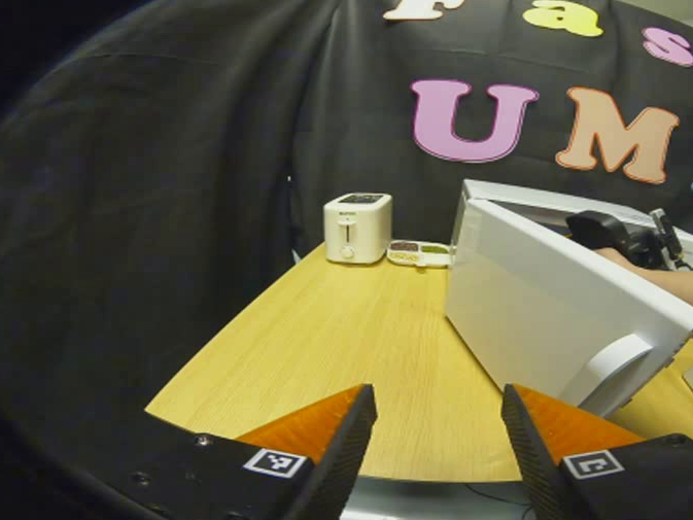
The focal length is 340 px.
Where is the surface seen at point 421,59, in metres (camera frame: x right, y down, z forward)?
(0.141, -0.563, 0.657)

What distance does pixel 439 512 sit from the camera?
0.648 ft

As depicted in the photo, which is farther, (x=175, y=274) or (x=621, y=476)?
(x=175, y=274)

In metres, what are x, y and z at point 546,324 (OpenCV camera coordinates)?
(0.170, 0.065, 0.240)

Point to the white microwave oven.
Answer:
(549, 202)

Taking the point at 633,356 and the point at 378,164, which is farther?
the point at 378,164

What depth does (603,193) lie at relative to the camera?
661 millimetres

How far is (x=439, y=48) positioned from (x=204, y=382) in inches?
34.84

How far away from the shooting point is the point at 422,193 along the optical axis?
82.5 cm

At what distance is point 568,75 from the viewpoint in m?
0.555

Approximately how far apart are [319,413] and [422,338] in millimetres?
375

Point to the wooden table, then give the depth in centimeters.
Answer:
(358, 336), 47.4 centimeters

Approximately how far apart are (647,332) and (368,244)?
0.600 metres

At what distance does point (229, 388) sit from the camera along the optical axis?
0.359 m

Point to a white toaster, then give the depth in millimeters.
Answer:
(357, 226), 687 millimeters

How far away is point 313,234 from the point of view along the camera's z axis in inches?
37.49

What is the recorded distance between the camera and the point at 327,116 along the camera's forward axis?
78.1 centimetres

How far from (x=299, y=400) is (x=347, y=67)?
2.667ft

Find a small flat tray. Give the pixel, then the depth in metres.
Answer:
[419,252], 0.769 metres

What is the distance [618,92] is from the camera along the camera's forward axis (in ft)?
1.705

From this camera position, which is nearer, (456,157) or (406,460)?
(406,460)
